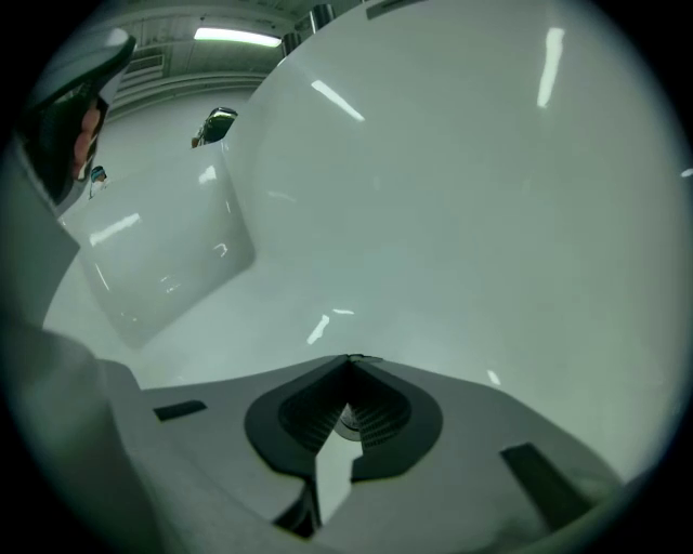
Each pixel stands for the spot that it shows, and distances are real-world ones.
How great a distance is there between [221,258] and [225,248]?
34 mm

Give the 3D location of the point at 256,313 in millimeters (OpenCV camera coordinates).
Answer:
(-252, 108, 414)

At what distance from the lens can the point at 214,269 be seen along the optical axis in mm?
428

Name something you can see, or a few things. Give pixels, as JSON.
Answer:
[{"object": "chrome drain stopper", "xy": [344, 419]}]

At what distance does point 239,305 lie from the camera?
415mm

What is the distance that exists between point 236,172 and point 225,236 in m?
0.210

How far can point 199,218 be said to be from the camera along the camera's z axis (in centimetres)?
43.8

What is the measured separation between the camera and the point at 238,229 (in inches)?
17.94

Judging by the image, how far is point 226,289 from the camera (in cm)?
42.0

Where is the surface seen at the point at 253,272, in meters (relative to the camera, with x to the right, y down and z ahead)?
(-0.267, -0.007, 0.433)

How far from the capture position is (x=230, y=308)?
0.413m

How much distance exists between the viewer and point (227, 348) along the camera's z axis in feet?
1.356

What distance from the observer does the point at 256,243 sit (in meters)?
0.441

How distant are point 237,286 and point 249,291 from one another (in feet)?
0.146
